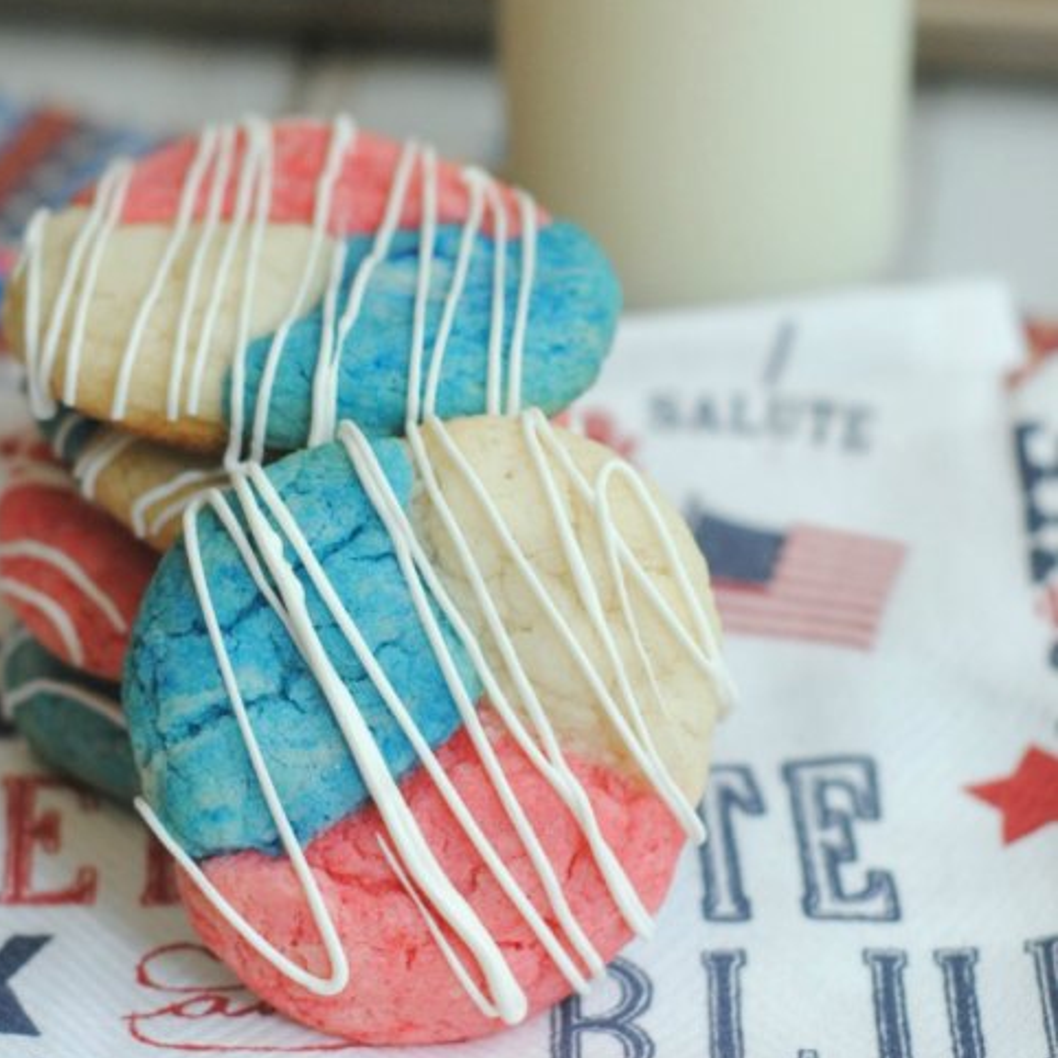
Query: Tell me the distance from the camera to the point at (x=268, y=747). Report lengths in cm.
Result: ~35.3 centimeters
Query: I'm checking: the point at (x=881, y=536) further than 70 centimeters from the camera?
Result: no
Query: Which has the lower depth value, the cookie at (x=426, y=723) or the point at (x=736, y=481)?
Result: the cookie at (x=426, y=723)
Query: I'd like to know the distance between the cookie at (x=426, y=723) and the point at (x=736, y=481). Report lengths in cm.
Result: ~11.1 centimeters
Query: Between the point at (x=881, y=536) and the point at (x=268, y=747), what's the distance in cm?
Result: ~12.1 centimeters
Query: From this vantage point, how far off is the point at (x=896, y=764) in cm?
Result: ~40.4 centimeters
